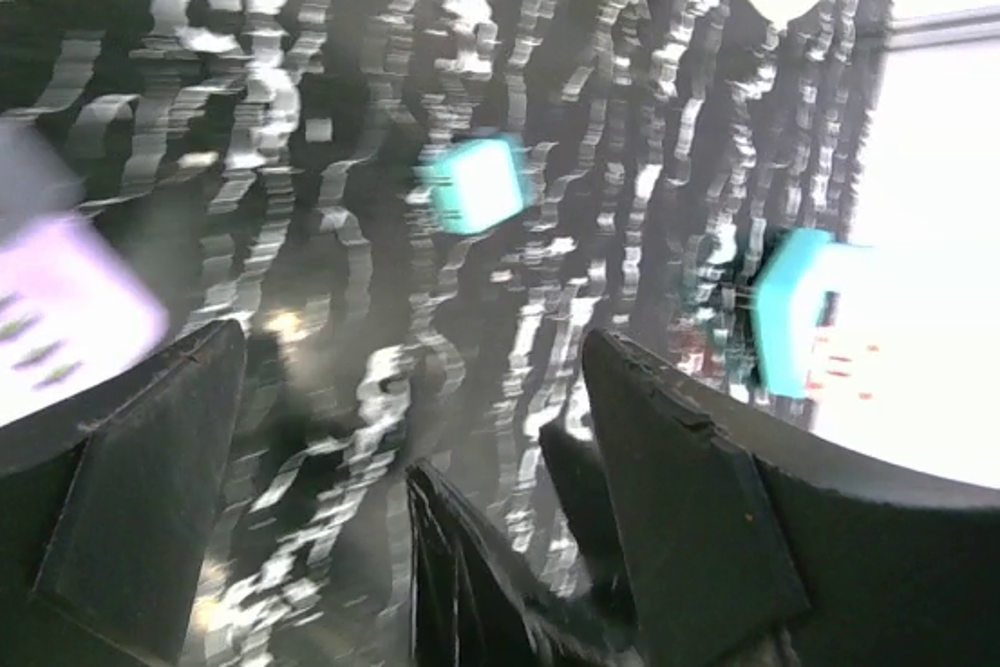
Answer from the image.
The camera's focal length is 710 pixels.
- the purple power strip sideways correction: 123 mm to the left
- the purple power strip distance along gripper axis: 51 mm
